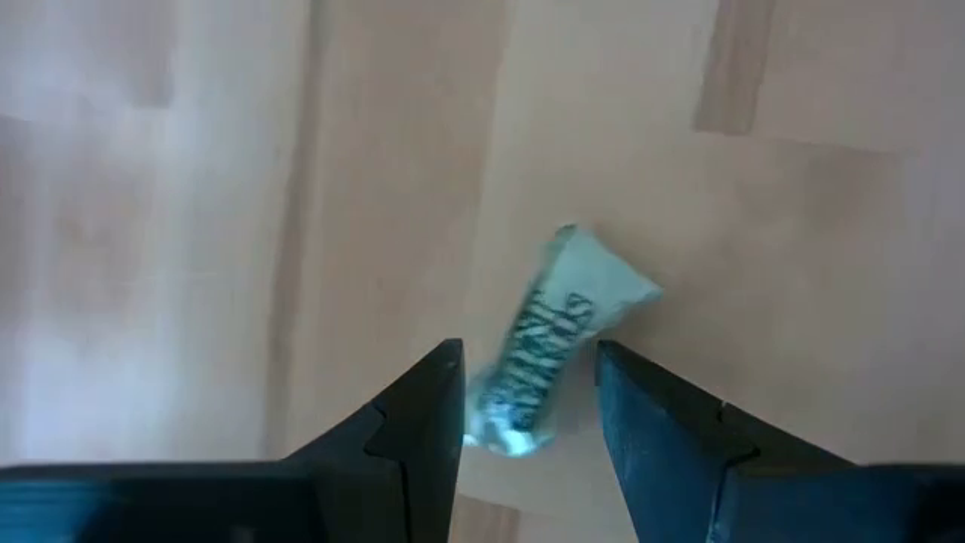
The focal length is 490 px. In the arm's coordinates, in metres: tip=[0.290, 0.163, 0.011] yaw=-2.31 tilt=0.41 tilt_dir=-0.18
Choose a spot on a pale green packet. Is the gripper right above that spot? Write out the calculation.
Pale green packet: at (588, 287)
Going straight down, the gripper lands at: (532, 361)
Error right in the picture ~ 0.012 m
Error up in the picture ~ 0.016 m
Picture right, in the arm's axes = (cos(yaw), sin(yaw)) = (cos(-2.31), sin(-2.31)) = (-0.674, -0.739)
Picture up, in the arm's axes = (-sin(yaw), cos(yaw)) = (0.739, -0.674)
Move = error right * picture right + error up * picture up = 0.012 * (-0.674, -0.739) + 0.016 * (0.739, -0.674) = (0.004, -0.020) m
Target = tip + move = (0.290, 0.163) + (0.004, -0.020) = (0.294, 0.143) m
Length of the move = sqrt(0.004**2 + (-0.020)**2) = 0.02040 m
Lined up (within 0.02 m)? 0.02040 >= 0.02, so no
